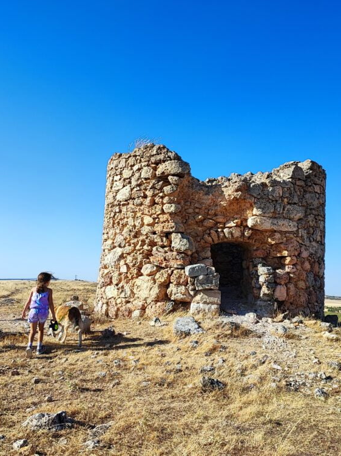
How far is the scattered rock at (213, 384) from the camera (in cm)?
471.9
